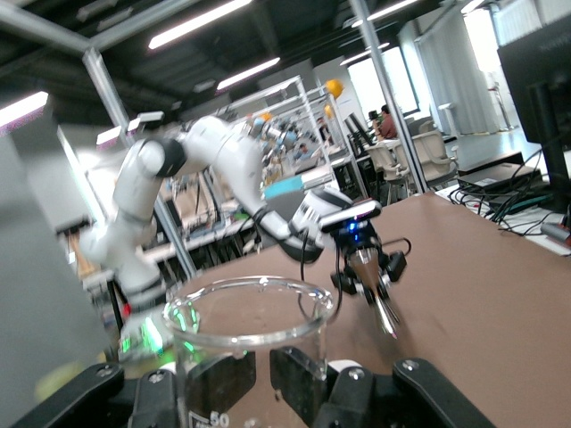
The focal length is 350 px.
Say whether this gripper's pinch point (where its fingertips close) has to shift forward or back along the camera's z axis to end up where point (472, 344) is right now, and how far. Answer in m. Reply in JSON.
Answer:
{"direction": "forward", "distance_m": 0.388}

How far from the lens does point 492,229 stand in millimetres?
925

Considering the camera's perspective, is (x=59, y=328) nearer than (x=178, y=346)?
No

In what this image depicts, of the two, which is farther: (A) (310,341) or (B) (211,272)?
(B) (211,272)

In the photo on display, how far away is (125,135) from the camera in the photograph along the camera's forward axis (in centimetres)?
156.7

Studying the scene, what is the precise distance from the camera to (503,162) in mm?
1354

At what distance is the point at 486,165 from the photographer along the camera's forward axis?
136.9 centimetres

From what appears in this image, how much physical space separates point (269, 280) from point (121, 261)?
2.969ft

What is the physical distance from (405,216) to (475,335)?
0.79 metres

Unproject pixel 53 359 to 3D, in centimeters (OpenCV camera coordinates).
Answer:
(-101.9, 62.8, 148.6)

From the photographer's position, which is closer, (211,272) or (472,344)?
(472,344)

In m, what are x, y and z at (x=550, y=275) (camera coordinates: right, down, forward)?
(0.494, 0.112, 0.643)

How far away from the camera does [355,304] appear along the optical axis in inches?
32.20

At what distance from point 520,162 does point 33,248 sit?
2128 mm

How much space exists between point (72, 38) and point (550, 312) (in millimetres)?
1834

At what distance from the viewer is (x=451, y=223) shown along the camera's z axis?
1.07 meters

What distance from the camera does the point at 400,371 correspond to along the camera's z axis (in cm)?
10.0

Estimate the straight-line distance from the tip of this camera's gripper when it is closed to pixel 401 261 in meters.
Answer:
0.54

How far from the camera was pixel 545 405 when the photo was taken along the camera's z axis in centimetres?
41.3

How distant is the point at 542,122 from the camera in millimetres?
859

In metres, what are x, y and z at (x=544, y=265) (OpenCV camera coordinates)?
(0.512, 0.099, 0.681)

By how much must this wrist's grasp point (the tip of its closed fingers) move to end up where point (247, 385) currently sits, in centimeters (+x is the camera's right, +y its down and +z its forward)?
(0.0, -1.2, -6.8)

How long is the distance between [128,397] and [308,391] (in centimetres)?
5.3

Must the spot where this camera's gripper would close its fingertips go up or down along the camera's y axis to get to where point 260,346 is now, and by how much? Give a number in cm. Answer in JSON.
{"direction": "up", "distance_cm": 2.3}

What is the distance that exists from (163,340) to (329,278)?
1.666 ft

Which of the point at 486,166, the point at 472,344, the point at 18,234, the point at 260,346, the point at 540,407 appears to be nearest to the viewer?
the point at 260,346

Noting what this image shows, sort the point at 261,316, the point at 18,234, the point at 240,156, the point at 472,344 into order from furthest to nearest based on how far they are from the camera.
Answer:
the point at 18,234 → the point at 240,156 → the point at 472,344 → the point at 261,316
